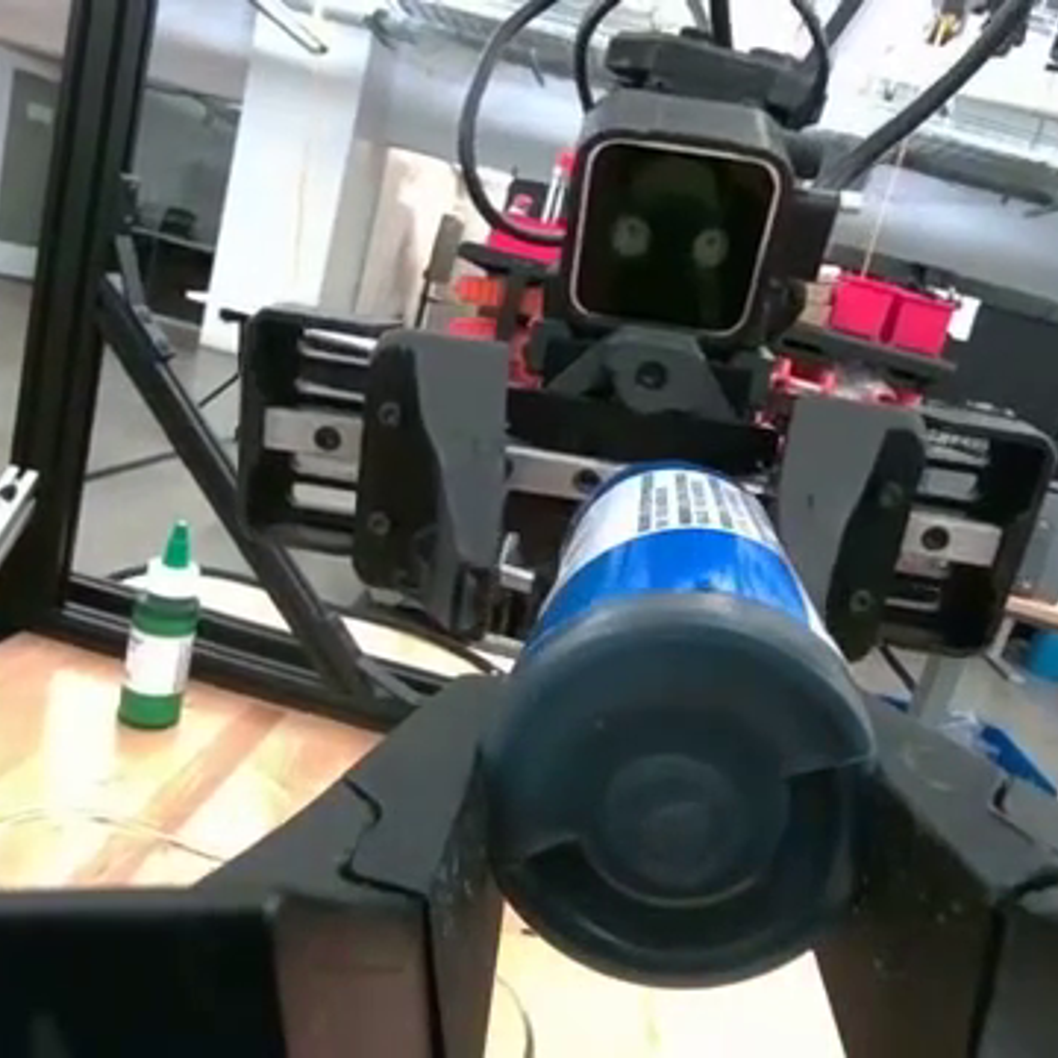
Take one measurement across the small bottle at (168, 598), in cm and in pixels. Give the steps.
True span: about 11.7 cm
Edge pixels: (148, 726), (180, 523)
Apparent span = sqrt((180 - 148)^2 + (726 - 523)^2) = 206 px
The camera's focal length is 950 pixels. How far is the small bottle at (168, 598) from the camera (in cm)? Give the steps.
Distance = focal length * true span / apparent span = 950 * 11.7 / 206 = 54.0 cm
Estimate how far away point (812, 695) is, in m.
0.08
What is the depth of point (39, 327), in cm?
57.1
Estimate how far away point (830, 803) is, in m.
0.08
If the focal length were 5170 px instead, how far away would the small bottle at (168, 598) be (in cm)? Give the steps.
Distance = focal length * true span / apparent span = 5170 * 11.7 / 206 = 293.6 cm
